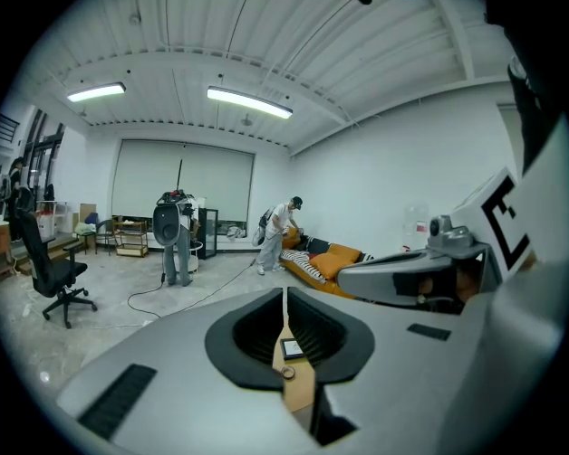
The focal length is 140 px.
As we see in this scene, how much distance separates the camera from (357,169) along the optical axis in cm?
190.7

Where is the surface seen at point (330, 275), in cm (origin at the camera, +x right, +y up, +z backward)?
(51.1, -54.0, -145.0)

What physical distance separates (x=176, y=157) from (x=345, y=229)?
378.0cm

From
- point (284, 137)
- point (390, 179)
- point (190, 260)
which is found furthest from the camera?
point (284, 137)

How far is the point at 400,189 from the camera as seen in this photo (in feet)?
4.49

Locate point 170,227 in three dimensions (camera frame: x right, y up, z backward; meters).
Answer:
(-1.229, -0.009, -1.230)

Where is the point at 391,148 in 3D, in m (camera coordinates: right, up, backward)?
(1.449, 1.050, -1.400)

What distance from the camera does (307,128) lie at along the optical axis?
2418mm

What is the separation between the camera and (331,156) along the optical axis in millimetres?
2372

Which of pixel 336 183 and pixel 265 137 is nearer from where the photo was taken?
pixel 336 183

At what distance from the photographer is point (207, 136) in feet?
8.13

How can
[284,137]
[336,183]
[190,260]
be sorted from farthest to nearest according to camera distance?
[284,137], [336,183], [190,260]

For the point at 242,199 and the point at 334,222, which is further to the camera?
the point at 242,199

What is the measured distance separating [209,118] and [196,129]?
0.52 m

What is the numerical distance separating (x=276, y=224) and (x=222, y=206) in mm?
1617

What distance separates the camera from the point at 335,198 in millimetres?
2294

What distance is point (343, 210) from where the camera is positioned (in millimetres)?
2139

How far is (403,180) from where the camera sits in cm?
131.9

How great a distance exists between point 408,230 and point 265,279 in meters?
2.01

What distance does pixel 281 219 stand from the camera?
2.19 meters

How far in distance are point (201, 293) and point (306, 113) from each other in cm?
320.2

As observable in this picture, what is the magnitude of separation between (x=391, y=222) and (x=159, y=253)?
4.13m

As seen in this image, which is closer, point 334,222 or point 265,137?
point 334,222
